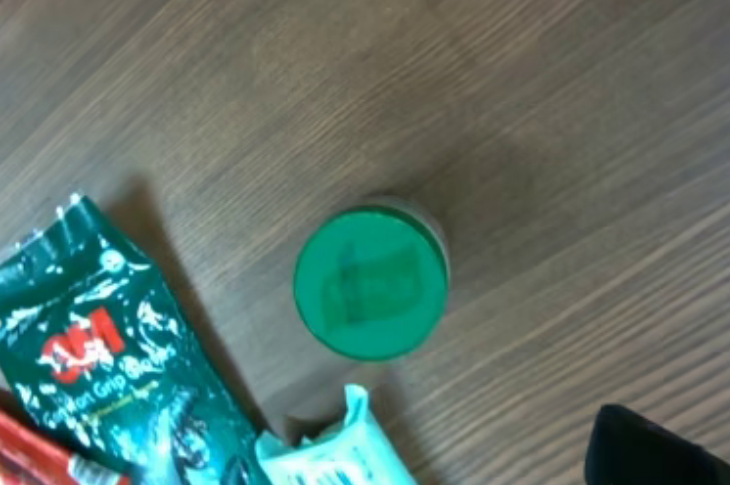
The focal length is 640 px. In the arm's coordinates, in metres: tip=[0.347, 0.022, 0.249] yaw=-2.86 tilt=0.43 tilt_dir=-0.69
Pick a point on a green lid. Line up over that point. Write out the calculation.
Green lid: pixel (372, 264)
Spot straight below the gripper: (390, 253)
Gap right in the image ≈ -0.007 m
Gap up in the image ≈ -0.006 m
Image right, in the arm's axes = (cos(yaw), sin(yaw)) = (cos(-2.86), sin(-2.86)) = (-0.961, -0.278)
Image up, in the arm's axes = (-sin(yaw), cos(yaw)) = (0.278, -0.961)
Move = gap right × image right + gap up × image up = -0.007 × (-0.961, -0.278) + (-0.006) × (0.278, -0.961) = (0.005, 0.008) m
Goal = tip + move = (0.347, 0.022) + (0.005, 0.008) = (0.352, 0.030) m
Length of the move = √(0.005² + 0.008²) = 0.009 m
Lined up already (within 0.02 m)? 0.009 < 0.02, so yes
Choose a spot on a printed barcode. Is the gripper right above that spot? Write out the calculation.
Printed barcode: pixel (94, 476)
Spot straight below the gripper: (390, 253)
Gap right in the image ≈ -0.179 m
Gap up in the image ≈ -0.156 m
Image right, in the arm's axes = (cos(yaw), sin(yaw)) = (cos(-2.86), sin(-2.86)) = (-0.961, -0.278)
Image up, in the arm's axes = (-sin(yaw), cos(yaw)) = (0.278, -0.961)
Move = gap right × image right + gap up × image up = -0.179 × (-0.961, -0.278) + (-0.156) × (0.278, -0.961) = (0.129, 0.200) m
Goal = tip + move = (0.347, 0.022) + (0.129, 0.200) = (0.476, 0.222) m
Length of the move = √(0.129² + 0.200²) = 0.238 m
Lined up (within 0.02 m)? 0.238 ≥ 0.02, so no
